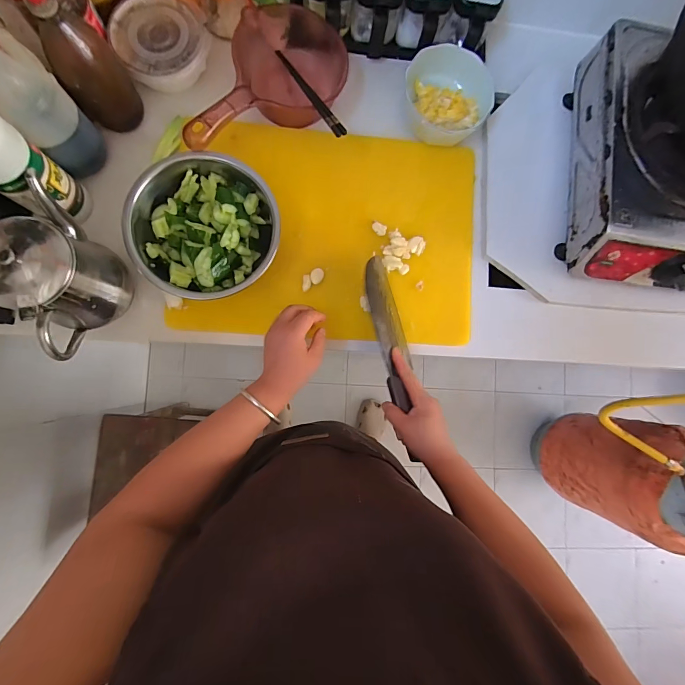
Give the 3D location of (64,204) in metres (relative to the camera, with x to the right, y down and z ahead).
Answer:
(-0.380, -0.188, 0.490)

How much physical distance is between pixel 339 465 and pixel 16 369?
0.67 m

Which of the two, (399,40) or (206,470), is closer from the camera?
(206,470)

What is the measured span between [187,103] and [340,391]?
99.9cm

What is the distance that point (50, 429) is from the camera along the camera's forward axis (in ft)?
2.56

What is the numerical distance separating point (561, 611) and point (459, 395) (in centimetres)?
108.3

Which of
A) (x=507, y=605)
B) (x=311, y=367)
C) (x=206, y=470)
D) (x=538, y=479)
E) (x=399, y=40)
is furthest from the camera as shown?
(x=538, y=479)

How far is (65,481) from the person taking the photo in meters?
0.82

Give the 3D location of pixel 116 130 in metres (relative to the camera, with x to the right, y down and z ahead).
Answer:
(-0.346, -0.324, 0.550)

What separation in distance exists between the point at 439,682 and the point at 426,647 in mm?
16

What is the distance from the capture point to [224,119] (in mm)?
493

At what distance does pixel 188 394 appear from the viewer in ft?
4.21

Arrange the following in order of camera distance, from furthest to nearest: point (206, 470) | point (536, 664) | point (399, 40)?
1. point (399, 40)
2. point (206, 470)
3. point (536, 664)

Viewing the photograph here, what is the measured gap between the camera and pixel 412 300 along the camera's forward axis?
22.58 inches

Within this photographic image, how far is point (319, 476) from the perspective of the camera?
1.174 feet

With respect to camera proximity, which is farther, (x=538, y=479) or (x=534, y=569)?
(x=538, y=479)

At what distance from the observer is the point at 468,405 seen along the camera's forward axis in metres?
1.41

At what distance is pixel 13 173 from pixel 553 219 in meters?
0.76

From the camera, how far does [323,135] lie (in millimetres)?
572

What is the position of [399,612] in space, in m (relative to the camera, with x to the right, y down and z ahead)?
(0.034, 0.160, 0.212)

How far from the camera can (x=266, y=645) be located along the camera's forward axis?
0.19 metres

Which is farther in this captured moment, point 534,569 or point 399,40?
point 399,40

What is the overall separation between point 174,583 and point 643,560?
2.00 metres
